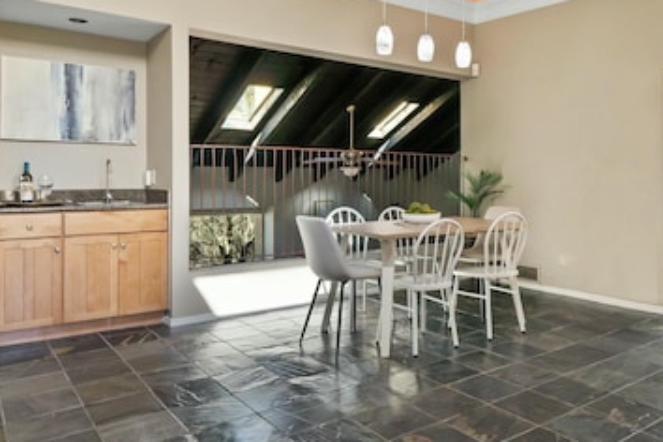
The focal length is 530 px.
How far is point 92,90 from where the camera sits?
4.82m

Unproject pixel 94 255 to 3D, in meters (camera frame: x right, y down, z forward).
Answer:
(-1.75, 0.24, 4.40)

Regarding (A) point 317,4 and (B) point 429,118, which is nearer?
(A) point 317,4

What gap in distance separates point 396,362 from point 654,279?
2.56m

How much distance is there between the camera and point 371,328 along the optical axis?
4.34m

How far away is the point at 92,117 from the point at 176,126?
2.85 ft

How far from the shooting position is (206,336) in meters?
4.30

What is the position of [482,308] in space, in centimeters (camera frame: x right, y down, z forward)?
(140, 79, 480)

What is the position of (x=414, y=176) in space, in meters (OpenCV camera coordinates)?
(1.21, -0.64, 7.46)

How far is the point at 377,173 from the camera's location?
314 inches

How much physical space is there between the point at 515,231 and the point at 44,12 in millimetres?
3884

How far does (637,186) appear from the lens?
14.4ft

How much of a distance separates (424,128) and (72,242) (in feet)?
16.7

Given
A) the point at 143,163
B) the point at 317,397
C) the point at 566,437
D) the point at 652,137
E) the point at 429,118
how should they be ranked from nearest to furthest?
the point at 566,437 < the point at 317,397 < the point at 652,137 < the point at 143,163 < the point at 429,118

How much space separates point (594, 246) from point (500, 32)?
2566mm

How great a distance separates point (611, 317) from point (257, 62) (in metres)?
4.20

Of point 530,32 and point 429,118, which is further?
point 429,118

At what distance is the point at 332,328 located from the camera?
4.41m

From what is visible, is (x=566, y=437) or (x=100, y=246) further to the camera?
(x=100, y=246)

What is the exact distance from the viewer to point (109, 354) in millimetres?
3932

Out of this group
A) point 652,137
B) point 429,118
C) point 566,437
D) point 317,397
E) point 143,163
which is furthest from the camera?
point 429,118

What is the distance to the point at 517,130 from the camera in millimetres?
5512

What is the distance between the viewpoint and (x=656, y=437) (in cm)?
230
